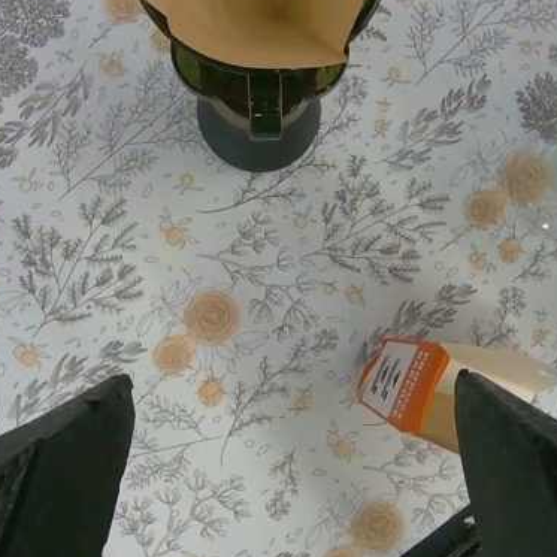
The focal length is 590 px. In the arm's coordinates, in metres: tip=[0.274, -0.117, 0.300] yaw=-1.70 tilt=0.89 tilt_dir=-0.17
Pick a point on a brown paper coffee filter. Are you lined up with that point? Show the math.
Brown paper coffee filter: at (256, 11)
Where the gripper would land if lowered straight down: (280, 350)
Gap right in the image ≈ -0.012 m
Gap up in the image ≈ 0.161 m
Image right, in the arm's axes = (cos(yaw), sin(yaw)) = (cos(-1.70), sin(-1.70)) = (-0.129, -0.992)
Image up, in the arm's axes = (-sin(yaw), cos(yaw)) = (0.992, -0.129)
Move = gap right * image right + gap up * image up = -0.012 * (-0.129, -0.992) + 0.161 * (0.992, -0.129) = (0.161, -0.009) m
Target = tip + move = (0.274, -0.117) + (0.161, -0.009) = (0.435, -0.126) m
Distance to move = sqrt(0.161^2 + (-0.009)^2) = 0.161 m
Lined up (within 0.02 m)? 0.161 >= 0.02, so no
